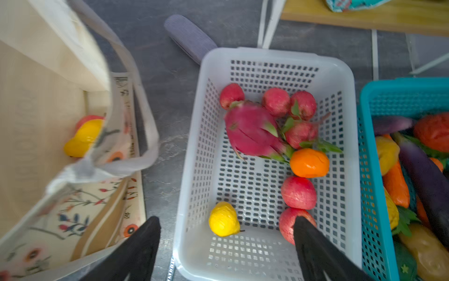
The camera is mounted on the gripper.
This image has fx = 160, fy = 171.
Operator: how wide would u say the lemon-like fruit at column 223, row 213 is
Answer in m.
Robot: 0.052m or so.
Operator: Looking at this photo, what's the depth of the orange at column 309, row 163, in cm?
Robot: It's roughly 26.1cm from the lens.
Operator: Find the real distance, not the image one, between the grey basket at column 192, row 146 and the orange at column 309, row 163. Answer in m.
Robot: Best guess: 0.194m.
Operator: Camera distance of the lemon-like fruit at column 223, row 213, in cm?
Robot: It's 27.9cm away.
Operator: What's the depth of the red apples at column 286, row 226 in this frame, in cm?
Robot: Estimated at 27.3cm.
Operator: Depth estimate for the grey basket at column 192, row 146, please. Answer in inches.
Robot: Roughly 10.0in.
